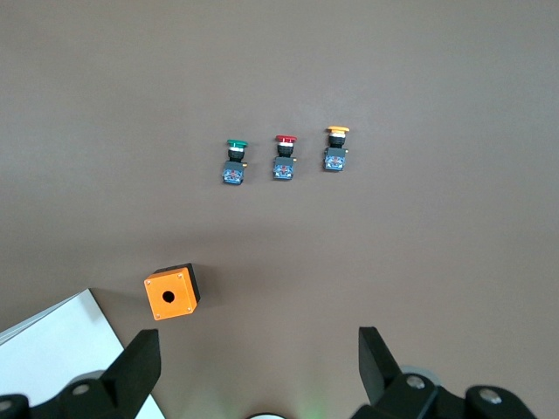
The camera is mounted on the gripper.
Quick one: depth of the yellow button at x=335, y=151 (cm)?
The depth is 60.9 cm.

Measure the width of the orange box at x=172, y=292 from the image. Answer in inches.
Something like 3.5 in.

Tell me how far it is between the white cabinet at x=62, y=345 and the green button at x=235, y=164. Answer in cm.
Looks like 40.5 cm.

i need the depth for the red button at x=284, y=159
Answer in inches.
Close to 23.9 in.

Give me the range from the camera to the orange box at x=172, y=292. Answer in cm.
61.2 cm from the camera.

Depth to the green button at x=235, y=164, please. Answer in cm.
About 60.9 cm.

